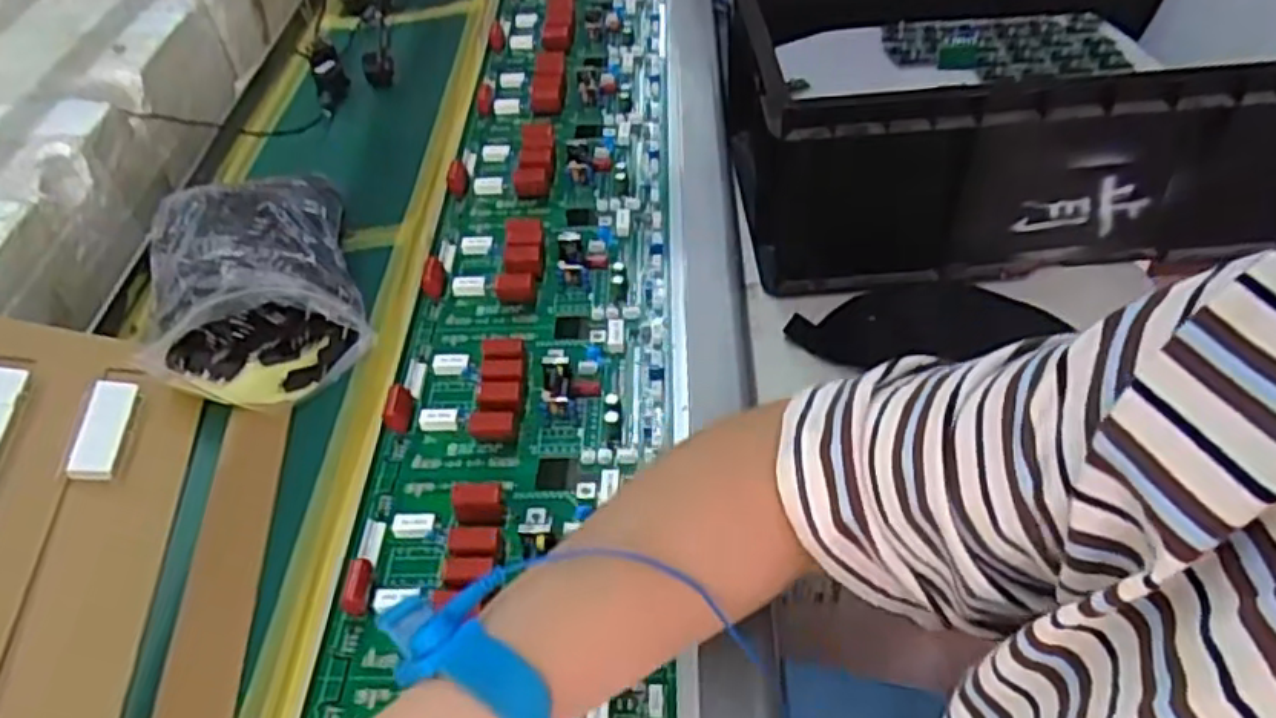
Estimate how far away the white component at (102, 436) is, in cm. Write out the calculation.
Opposite edges: (119, 380), (85, 480)
True size ≈ 6.3 cm
Size in the image = √((119 - 85)² + (480 - 380)²) = 106 px
Focal length ≈ 860 px
Distance = focal length × true size / size in the image = 860 × 6.3 / 106 = 51.1 cm
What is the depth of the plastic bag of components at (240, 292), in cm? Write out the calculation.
Opposite edges: (140, 347), (369, 346)
True size ≈ 15.2 cm
Size in the image = √((369 - 140)² + (347 - 346)²) = 229 px
Distance = focal length × true size / size in the image = 860 × 15.2 / 229 = 57.1 cm
